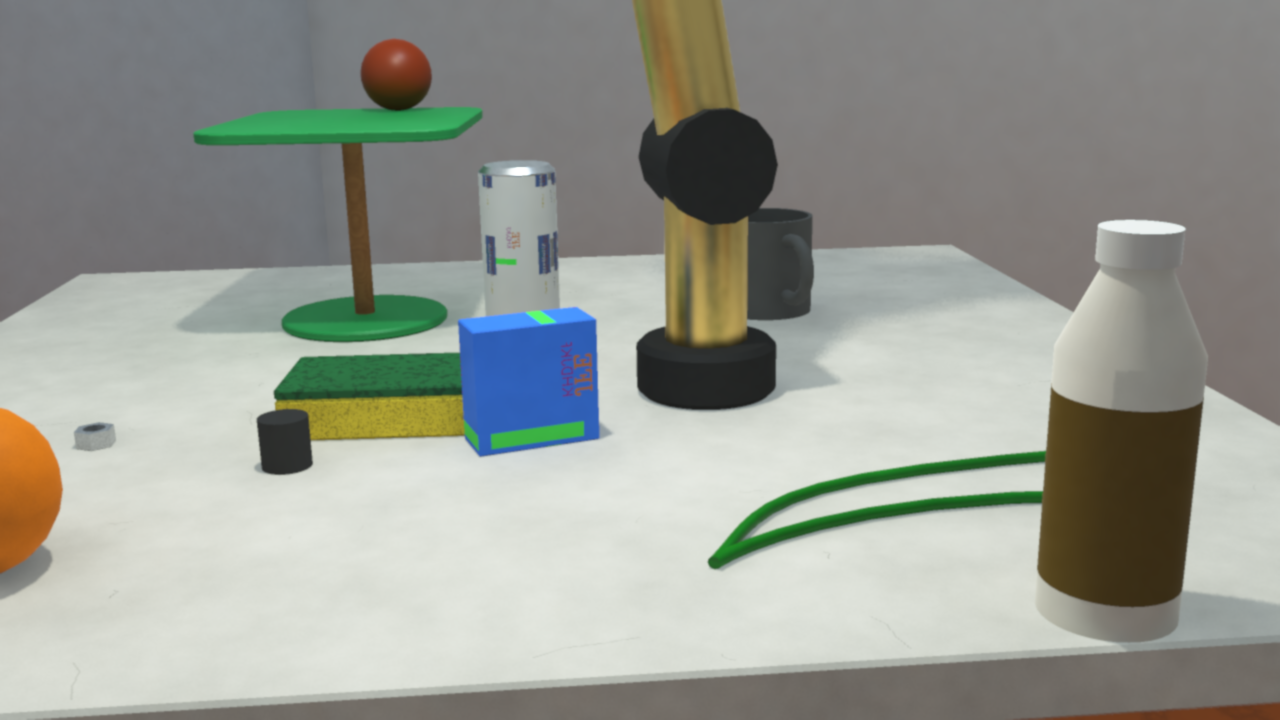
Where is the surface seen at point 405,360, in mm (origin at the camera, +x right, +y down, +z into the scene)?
(-144, 0, 763)

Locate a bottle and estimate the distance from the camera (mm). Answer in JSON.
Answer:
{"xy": [1122, 443], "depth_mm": 456}

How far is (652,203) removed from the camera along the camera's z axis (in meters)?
3.668

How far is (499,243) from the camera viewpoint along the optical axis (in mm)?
851

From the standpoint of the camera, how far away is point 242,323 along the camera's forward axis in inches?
39.03

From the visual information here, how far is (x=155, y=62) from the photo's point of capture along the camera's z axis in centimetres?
388.6

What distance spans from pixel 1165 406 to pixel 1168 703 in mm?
121

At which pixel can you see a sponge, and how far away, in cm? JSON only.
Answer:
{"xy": [376, 395], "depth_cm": 70.9}

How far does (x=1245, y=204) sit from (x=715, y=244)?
2.389 metres

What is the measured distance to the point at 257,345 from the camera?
0.925 metres

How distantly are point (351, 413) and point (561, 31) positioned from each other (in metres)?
3.170

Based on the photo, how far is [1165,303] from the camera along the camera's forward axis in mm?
451

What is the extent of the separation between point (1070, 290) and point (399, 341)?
95.11 inches

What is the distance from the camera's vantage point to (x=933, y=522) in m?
0.589

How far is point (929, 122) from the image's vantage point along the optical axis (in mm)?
3116

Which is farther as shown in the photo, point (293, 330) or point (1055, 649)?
point (293, 330)

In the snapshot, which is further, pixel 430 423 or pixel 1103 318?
pixel 430 423

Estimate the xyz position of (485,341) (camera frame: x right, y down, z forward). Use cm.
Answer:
(-8.3, -1.0, 67.0)

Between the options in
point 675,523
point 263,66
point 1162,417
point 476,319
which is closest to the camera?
point 1162,417
